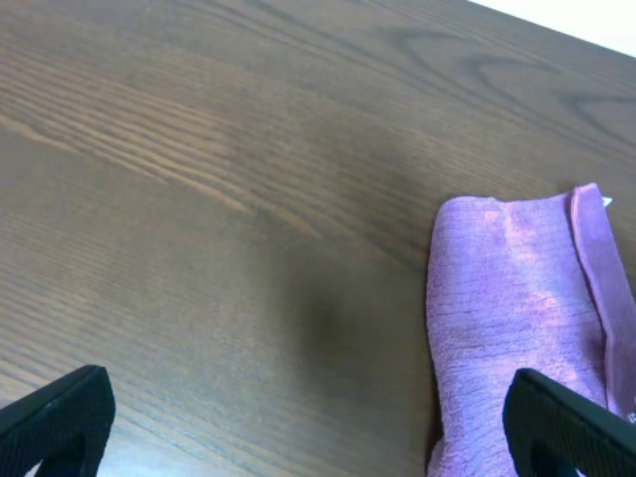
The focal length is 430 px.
The spot at column 257, row 203 appears at a camera distance of 35.6 cm.
Comparing the spot at column 431, row 102 and the spot at column 102, row 365, the more distant object is the spot at column 431, row 102.
A string stretched from the spot at column 134, row 229 to the spot at column 102, row 365 would measure 10.2 cm.
In camera coordinates, the spot at column 134, row 229 has a depth of 33.1 cm.
Seen from the camera, the spot at column 223, row 151 lies at a depth of 37.0 cm.
The z-distance from the camera to the spot at column 341, row 326 is 32.7 cm.
